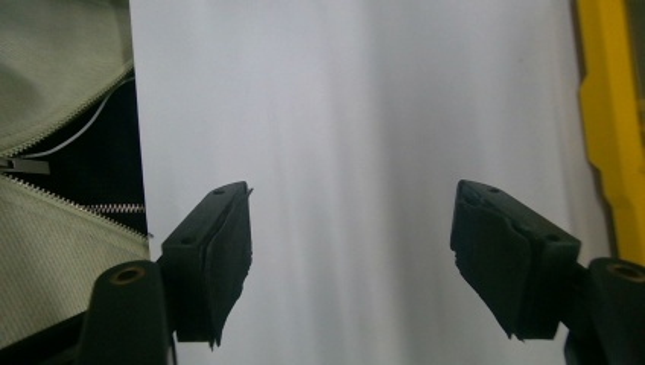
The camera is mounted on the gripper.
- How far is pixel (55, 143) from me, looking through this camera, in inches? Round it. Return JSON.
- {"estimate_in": 8}
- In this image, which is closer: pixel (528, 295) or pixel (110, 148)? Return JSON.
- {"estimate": "pixel (528, 295)"}
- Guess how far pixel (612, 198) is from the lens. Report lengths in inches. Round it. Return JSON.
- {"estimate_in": 8}
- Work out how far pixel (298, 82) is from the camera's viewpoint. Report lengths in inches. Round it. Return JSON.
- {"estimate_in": 8}
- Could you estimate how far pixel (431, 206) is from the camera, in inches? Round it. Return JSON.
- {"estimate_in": 8}
